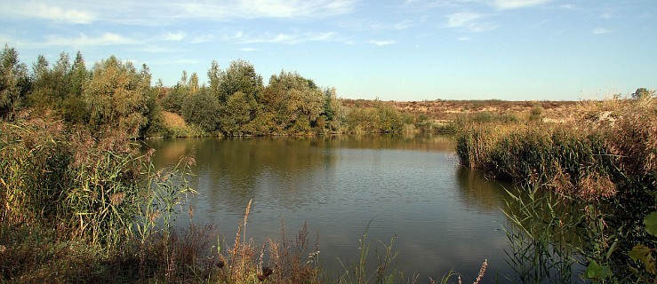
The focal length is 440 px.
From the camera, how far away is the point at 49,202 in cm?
619

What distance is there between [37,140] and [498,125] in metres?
16.8

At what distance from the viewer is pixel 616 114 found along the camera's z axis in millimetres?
7574

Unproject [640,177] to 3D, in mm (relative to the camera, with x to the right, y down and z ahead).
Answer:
(3214, 362, 4512)

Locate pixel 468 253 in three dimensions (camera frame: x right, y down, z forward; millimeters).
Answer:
(2552, 2027, 7957)

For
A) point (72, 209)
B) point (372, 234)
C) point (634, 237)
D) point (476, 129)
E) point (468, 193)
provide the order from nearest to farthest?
1. point (634, 237)
2. point (72, 209)
3. point (372, 234)
4. point (468, 193)
5. point (476, 129)

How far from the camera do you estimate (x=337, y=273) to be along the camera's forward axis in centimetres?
641

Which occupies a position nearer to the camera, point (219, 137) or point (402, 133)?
point (219, 137)

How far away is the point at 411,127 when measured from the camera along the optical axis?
60281mm

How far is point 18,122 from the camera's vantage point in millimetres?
6875

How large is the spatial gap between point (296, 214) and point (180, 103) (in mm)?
40483

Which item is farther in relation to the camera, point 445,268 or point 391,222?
point 391,222

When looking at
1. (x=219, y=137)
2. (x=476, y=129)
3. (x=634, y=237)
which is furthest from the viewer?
(x=219, y=137)

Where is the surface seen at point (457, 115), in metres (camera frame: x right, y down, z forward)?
(20.25, -4.12, 68.81)

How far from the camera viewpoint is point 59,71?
1489 inches

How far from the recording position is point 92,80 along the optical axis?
33969 millimetres

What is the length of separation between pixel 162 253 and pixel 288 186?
29.9ft

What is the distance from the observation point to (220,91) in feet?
161

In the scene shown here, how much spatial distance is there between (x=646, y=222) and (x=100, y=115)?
36.2 meters

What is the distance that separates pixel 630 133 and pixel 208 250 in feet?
19.3

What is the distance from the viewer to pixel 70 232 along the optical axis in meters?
5.94

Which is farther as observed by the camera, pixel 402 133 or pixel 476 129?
pixel 402 133

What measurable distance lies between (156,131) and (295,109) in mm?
15326
